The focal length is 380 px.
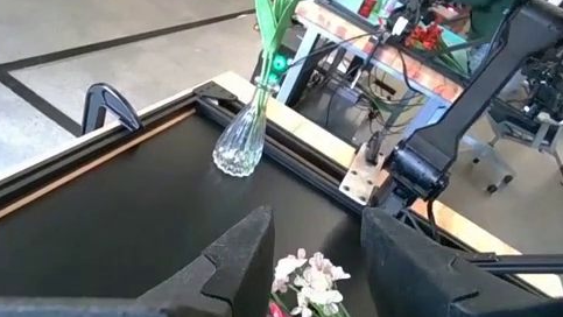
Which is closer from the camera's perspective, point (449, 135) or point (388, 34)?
point (449, 135)

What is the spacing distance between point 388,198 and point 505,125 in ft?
9.018

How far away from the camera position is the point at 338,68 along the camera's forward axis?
2653mm

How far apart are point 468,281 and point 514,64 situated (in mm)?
518

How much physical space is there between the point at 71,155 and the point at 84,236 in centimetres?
11.2

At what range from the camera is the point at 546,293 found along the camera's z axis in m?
0.613

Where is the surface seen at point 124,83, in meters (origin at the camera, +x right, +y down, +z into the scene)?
(-0.905, -0.433, 2.187)

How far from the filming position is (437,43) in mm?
1603

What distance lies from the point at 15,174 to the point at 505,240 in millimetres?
2687

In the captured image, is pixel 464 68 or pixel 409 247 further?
pixel 464 68

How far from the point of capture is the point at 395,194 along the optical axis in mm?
570

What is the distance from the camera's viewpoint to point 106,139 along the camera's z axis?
496 mm

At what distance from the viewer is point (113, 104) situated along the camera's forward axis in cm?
53.0

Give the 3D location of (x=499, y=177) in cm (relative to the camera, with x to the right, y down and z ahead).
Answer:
(179.0, 15.8, 305.1)

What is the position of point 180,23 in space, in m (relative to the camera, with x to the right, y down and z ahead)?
(-0.833, -1.107, 3.121)

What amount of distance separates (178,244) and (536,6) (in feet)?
1.701

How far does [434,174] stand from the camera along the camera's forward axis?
51.5 cm

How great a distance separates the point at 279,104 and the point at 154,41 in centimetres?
227.1

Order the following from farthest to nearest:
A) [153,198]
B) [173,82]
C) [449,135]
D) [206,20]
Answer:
[206,20] → [173,82] → [449,135] → [153,198]

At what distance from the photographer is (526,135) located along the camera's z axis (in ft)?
8.798

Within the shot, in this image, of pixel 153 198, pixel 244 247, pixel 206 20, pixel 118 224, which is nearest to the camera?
pixel 244 247

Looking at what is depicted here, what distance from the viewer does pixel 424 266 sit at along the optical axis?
6.9cm

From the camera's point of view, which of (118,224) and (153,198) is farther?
(153,198)
